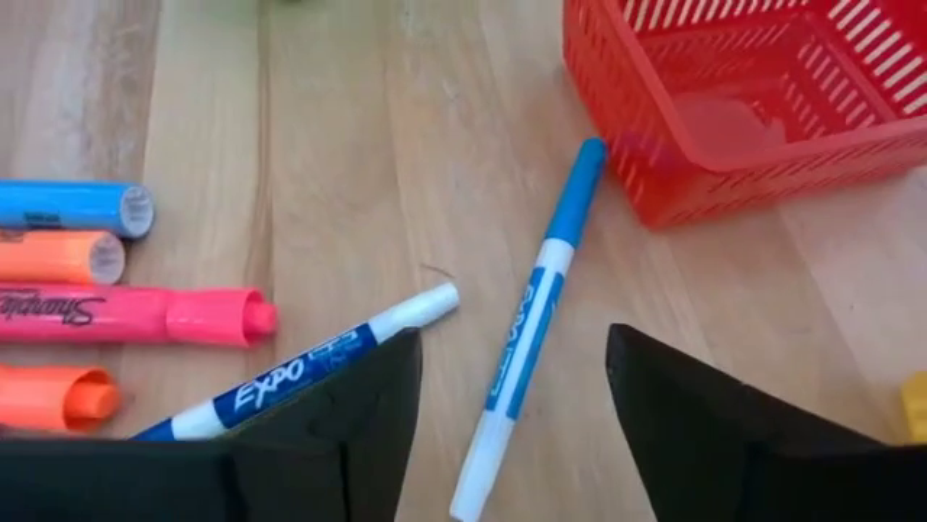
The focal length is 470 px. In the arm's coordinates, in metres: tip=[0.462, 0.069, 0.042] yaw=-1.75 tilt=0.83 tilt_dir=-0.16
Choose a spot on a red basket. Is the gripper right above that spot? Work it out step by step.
Red basket: pixel (724, 102)
Where the gripper would land: (503, 372)
Offset right in the image ≈ 0.094 m
Offset up in the image ≈ 0.110 m
Image right, in the arm's axes = (cos(yaw), sin(yaw)) = (cos(-1.75), sin(-1.75)) = (-0.178, -0.984)
Image up, in the arm's axes = (-sin(yaw), cos(yaw)) = (0.984, -0.178)
Move = offset right × image right + offset up × image up = 0.094 × (-0.178, -0.984) + 0.110 × (0.984, -0.178) = (0.092, -0.112) m
New position = tip + move = (0.462, 0.069) + (0.092, -0.112) = (0.554, -0.043) m
Length of the move = √(0.092² + (-0.112)²) = 0.145 m
Lined up (within 0.02 m)? 0.145 ≥ 0.02, so no
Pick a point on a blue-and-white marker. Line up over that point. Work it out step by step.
Blue-and-white marker: pixel (529, 319)
Where the gripper would land: (503, 372)
Offset right in the image ≈ 0.008 m
Offset up in the image ≈ 0.016 m
Image right, in the arm's axes = (cos(yaw), sin(yaw)) = (cos(-1.75), sin(-1.75)) = (-0.178, -0.984)
Image up, in the arm's axes = (-sin(yaw), cos(yaw)) = (0.984, -0.178)
Move = offset right × image right + offset up × image up = 0.008 × (-0.178, -0.984) + 0.016 × (0.984, -0.178) = (0.014, -0.011) m
New position = tip + move = (0.462, 0.069) + (0.014, -0.011) = (0.476, 0.058) m
Length of the move = √(0.014² + (-0.011)²) = 0.018 m
Lined up to begin with (within 0.02 m)? 0.018 < 0.02, so yes
